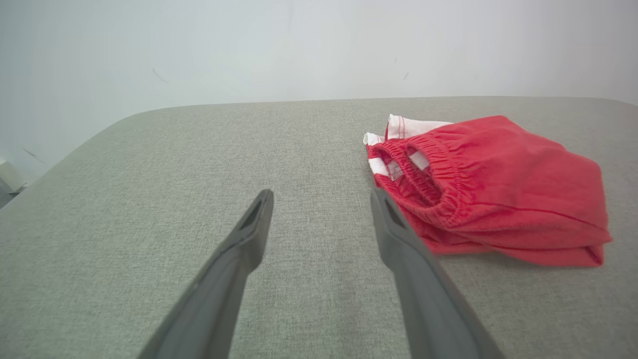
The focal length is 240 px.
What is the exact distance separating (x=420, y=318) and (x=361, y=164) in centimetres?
20.2

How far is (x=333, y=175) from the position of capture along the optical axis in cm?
24.5

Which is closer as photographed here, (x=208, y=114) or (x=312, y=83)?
(x=208, y=114)

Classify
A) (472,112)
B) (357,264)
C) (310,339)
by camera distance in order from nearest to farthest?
(310,339) < (357,264) < (472,112)

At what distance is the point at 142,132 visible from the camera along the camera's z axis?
353 millimetres

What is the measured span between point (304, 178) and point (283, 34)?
466 mm

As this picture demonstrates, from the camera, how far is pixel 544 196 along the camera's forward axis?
0.509 feet

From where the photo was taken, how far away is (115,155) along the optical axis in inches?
11.92

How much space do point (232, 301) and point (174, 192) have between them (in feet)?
0.675

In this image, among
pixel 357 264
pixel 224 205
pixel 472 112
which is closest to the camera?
pixel 357 264

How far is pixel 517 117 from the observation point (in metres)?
0.361

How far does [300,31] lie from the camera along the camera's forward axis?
0.544 metres

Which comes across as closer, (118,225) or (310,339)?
(310,339)

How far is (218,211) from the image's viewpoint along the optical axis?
21.5 centimetres

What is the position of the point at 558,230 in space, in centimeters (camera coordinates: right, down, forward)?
(15.7, 2.6, 15.1)

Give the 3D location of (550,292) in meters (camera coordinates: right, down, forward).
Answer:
(0.163, 0.072, 0.161)

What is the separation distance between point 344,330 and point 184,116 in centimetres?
39.5

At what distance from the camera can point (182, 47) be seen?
0.546 m

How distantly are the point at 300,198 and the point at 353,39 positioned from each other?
0.499m

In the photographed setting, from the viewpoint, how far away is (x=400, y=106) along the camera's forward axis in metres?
0.398

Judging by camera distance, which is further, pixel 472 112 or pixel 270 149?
pixel 472 112

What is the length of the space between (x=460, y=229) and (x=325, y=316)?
0.102 meters

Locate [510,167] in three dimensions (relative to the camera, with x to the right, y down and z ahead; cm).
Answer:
(12.5, -1.5, 15.4)
